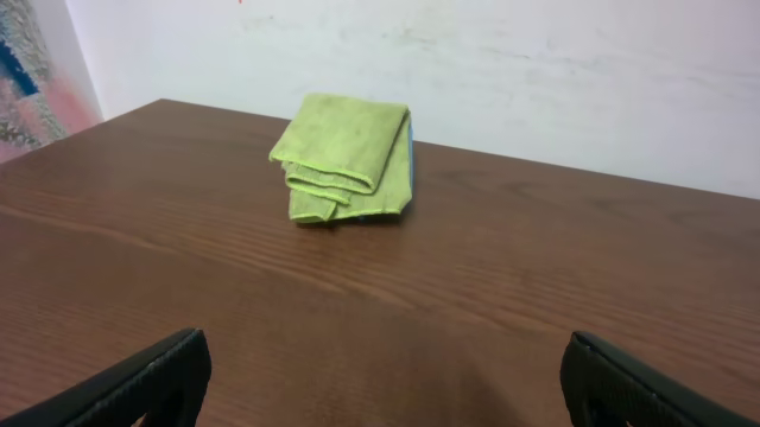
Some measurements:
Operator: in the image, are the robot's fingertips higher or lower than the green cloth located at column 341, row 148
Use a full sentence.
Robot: In the image, the robot's fingertips appear lower than the green cloth located at column 341, row 148.
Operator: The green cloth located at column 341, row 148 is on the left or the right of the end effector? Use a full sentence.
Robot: To center on the green cloth, the arm must translate left.
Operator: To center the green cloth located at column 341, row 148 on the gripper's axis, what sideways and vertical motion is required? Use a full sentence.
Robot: It's 4.4 cm left and 4.3 cm down in the gripper's frame.
